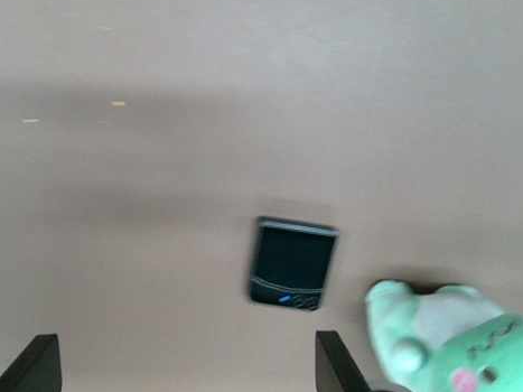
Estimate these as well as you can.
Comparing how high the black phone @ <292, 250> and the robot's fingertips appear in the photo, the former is higher.
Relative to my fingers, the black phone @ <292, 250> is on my right.
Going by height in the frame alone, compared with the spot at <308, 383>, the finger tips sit higher.
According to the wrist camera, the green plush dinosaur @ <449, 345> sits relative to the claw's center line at 6.8 cm down.
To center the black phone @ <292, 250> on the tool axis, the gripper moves 8.3 cm to the right and 3.1 cm down.
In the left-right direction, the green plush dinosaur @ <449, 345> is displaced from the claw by 17.3 cm to the right.
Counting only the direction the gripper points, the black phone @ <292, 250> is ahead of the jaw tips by 23.4 cm.
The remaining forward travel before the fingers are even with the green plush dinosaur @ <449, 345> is 12.5 cm.
